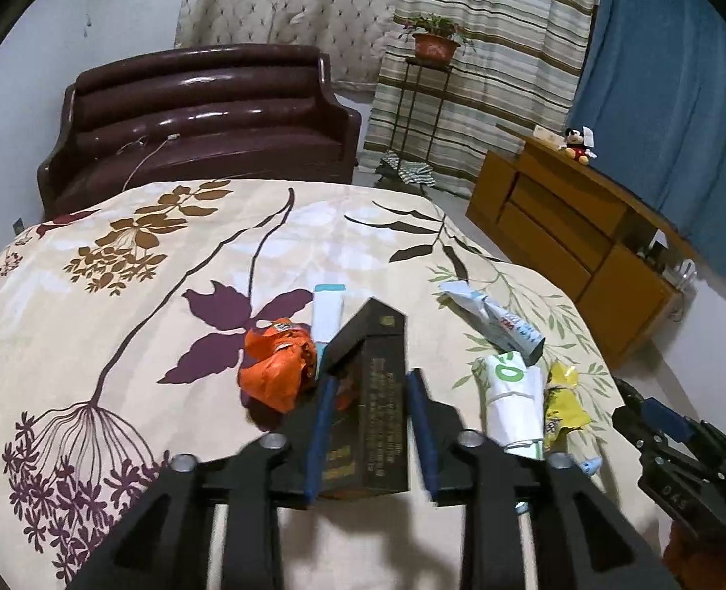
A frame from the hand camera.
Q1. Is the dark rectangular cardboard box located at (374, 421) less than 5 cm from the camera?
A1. No

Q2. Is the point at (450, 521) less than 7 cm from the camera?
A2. No

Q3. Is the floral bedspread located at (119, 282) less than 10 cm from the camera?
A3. No

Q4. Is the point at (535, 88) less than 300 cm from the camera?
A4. Yes

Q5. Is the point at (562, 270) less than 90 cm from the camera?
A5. No

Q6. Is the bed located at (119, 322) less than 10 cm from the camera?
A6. No

